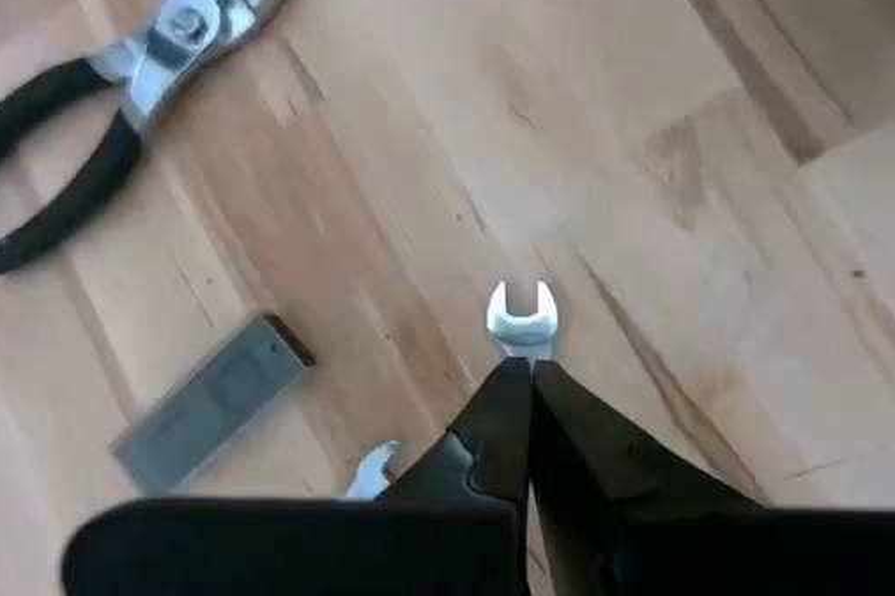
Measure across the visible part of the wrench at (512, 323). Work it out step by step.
True span ≈ 2.2 cm
Edges: (487, 323), (558, 323)
Span in the image = 558 − 487 = 71 px
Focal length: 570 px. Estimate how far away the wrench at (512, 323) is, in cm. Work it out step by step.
Distance = focal length × true span ÷ span in the image = 570 × 2.2 ÷ 71 = 17.7 cm
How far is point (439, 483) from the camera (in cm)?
6.0
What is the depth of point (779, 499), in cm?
17.0
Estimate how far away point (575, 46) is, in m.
0.184
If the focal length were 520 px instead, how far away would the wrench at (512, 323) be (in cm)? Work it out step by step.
Distance = focal length × true span ÷ span in the image = 520 × 2.2 ÷ 71 = 16.1 cm
